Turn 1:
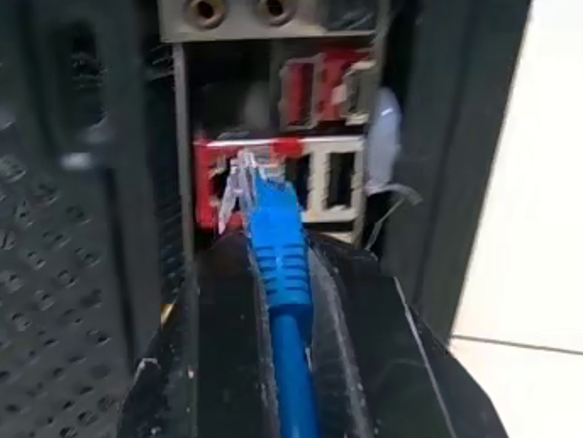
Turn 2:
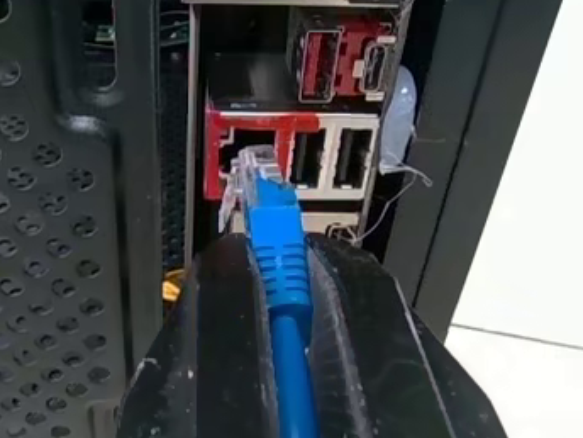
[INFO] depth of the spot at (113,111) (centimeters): 11
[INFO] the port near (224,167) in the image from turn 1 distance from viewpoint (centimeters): 13
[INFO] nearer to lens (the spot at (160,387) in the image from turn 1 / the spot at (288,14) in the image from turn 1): spot at (160,387) in the image from turn 1
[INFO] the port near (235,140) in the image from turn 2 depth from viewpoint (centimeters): 13
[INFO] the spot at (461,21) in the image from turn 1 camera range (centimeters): 12
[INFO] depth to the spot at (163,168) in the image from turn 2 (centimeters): 13
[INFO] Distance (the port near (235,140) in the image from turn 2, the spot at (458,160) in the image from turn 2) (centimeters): 4
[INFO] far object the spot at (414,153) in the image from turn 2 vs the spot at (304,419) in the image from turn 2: spot at (414,153) in the image from turn 2
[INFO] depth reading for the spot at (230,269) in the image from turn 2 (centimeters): 8
